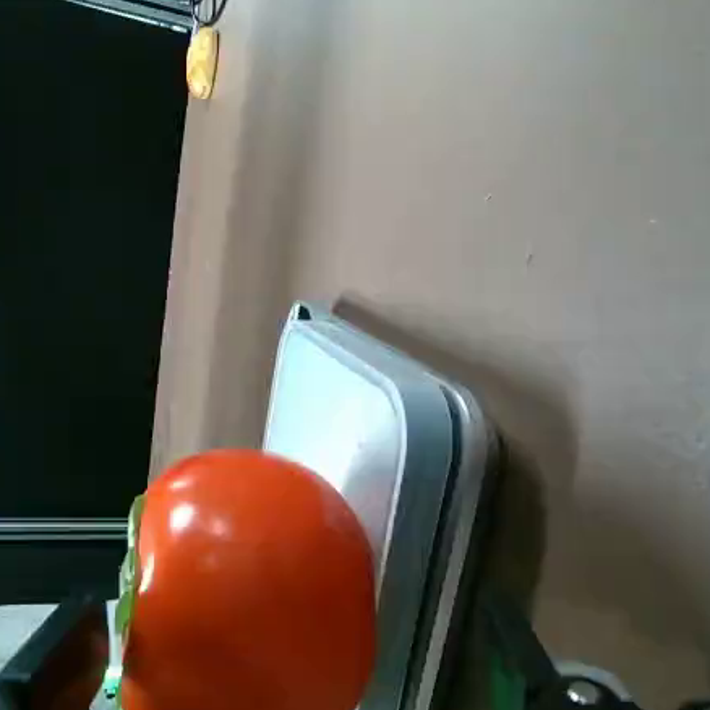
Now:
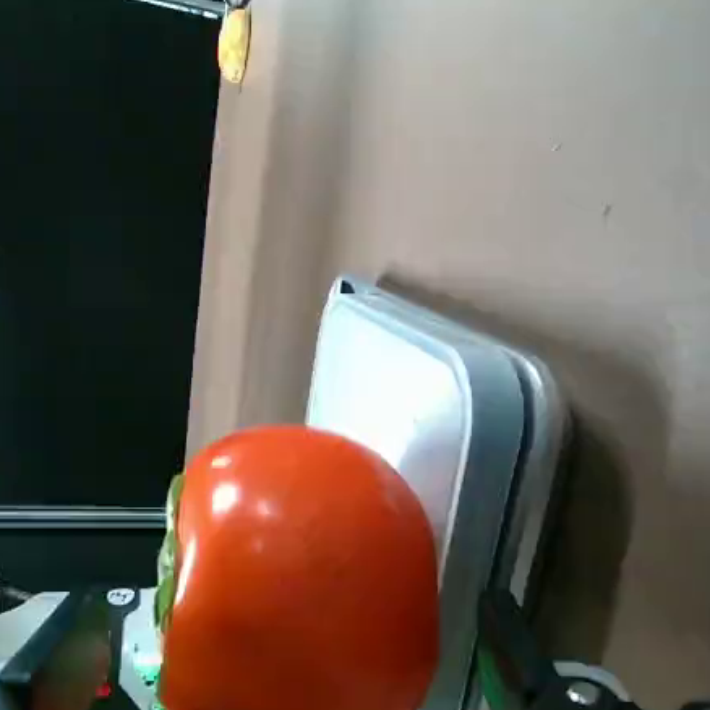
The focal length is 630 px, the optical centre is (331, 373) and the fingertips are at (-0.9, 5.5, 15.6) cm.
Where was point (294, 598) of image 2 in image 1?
[241, 607]
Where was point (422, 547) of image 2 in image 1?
[360, 561]
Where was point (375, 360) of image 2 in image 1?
[325, 386]
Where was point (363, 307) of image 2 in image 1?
[317, 335]
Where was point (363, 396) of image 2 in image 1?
[315, 419]
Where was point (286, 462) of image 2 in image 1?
[238, 485]
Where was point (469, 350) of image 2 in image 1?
[405, 382]
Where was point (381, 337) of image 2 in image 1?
[331, 365]
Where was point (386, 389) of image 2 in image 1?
[334, 414]
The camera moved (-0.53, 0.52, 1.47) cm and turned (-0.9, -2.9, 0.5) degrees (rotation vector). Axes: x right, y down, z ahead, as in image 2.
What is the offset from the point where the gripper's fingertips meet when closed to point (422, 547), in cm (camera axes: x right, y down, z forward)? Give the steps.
Match in image 1: (360, 561)
Lens distortion: small
Without the rotation = (360, 561) rotated by (0.9, 2.9, -0.5) degrees = (393, 551)
Shift in x = 393 - 422 = -29 px
Pixels from centre = 393 - 331 = 62 px
Depth = (focal length * move right - pixels from centre * move ahead) / shift = (630 * (-0.53) - 62 * 1.47) / (-29) = (-333.9 - 91.14) / (-29) = -425.04 / (-29) = 14.7 cm
Right of the camera = (x - centre x) * depth / focal length = (422 - 331) * 14.7 / 630 = 2.1 cm
Down from the camera = (y - centre y) * depth / focal length = (547 - 373) * 14.7 / 630 = 4.1 cm
Offset = (right, down, depth) - fingertips = (2.1, 4.1, 14.7) - (-0.9, 5.5, 15.6) = (3.0, -1.4, -0.9) cm
Would the fingertips close on that exact spot? maybe
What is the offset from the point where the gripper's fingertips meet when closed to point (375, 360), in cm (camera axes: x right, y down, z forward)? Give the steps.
Match in image 1: (325, 386)
Lens distortion: small
Without the rotation = (325, 386) rotated by (0.9, 2.9, -0.5) degrees = (357, 376)
Shift in x = 357 - 375 = -18 px
Pixels from centre = 357 - 331 = 26 px
Depth = (focal length * move right - pixels from centre * move ahead) / shift = (630 * (-0.53) - 26 * 1.47) / (-18) = (-333.9 - 38.22) / (-18) = -372.12 / (-18) = 20.7 cm
Right of the camera = (x - centre x) * depth / focal length = (375 - 331) * 20.7 / 630 = 1.4 cm
Down from the camera = (y - centre y) * depth / focal length = (360 - 373) * 20.7 / 630 = -0.4 cm
Offset = (right, down, depth) - fingertips = (1.4, -0.4, 20.7) - (-0.9, 5.5, 15.6) = (2.3, -5.9, 5.1) cm
Would the fingertips close on that exact spot? no
